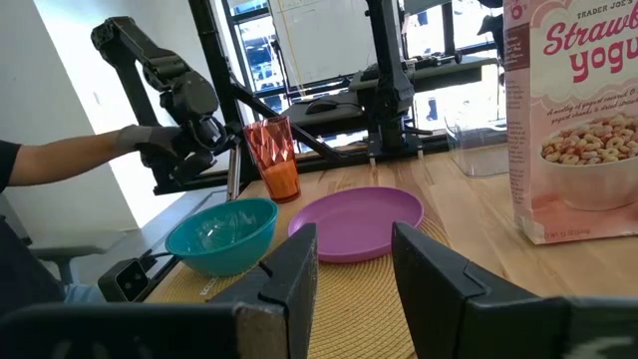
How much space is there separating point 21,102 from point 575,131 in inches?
121.18

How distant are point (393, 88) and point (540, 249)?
1.374ft

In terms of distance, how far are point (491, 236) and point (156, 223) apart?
9.809ft

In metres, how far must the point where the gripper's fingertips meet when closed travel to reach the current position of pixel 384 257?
0.304

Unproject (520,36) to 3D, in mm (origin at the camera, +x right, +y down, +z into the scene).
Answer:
(179, -133, 295)

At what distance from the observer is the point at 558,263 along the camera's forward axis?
34.0cm

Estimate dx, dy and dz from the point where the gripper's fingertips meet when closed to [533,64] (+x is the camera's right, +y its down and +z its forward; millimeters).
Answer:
(182, -127, 189)

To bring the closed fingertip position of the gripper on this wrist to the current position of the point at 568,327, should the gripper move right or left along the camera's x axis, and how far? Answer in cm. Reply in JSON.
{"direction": "right", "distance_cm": 1.8}

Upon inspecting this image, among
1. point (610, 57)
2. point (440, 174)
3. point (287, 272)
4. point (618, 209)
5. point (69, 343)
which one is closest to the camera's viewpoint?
point (69, 343)

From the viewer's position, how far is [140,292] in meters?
0.428

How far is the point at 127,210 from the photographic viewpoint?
105.94 inches

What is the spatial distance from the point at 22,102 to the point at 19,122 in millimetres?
157

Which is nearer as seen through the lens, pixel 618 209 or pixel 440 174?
pixel 618 209

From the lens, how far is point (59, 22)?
2.164 meters

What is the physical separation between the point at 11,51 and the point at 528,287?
10.021 ft

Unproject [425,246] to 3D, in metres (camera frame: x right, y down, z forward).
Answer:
(0.026, 0.017, 0.086)

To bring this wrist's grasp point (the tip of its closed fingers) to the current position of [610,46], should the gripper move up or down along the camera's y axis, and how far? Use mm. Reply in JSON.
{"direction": "up", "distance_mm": 138}

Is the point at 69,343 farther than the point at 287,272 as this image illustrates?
No

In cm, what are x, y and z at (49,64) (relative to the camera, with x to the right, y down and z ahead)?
(-184.6, -78.2, 214.6)

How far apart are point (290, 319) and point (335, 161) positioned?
722 millimetres

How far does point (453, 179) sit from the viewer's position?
0.587 meters

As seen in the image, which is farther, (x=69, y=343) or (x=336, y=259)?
(x=336, y=259)

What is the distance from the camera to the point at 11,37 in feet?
6.878

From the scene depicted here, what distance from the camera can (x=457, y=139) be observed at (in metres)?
0.604

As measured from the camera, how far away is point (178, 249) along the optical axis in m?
0.421

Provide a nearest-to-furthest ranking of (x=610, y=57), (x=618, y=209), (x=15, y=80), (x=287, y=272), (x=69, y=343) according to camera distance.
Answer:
(x=69, y=343)
(x=287, y=272)
(x=610, y=57)
(x=618, y=209)
(x=15, y=80)

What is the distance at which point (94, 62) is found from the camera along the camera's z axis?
2391 millimetres
